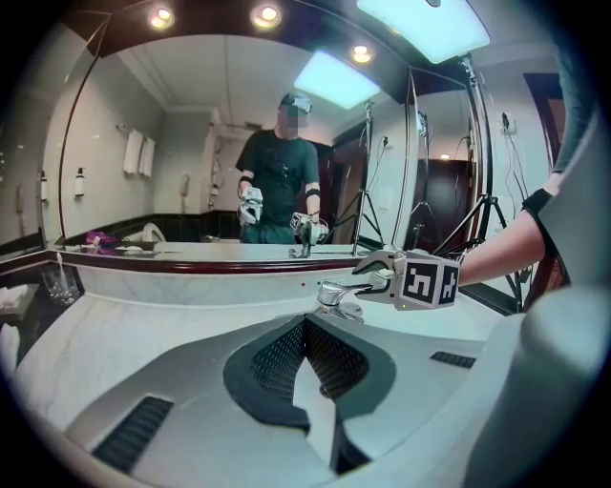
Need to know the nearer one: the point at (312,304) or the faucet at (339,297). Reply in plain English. Out of the point at (312,304) and the faucet at (339,297), closest to the camera is the faucet at (339,297).
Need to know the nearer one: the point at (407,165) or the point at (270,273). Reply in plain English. Out of the point at (407,165) and the point at (270,273), closest to the camera is the point at (270,273).
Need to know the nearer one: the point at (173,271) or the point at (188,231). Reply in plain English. Out of the point at (173,271) and the point at (188,231), closest to the camera is the point at (173,271).
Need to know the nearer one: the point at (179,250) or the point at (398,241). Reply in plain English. Out of the point at (179,250) and the point at (398,241), closest to the camera is the point at (179,250).
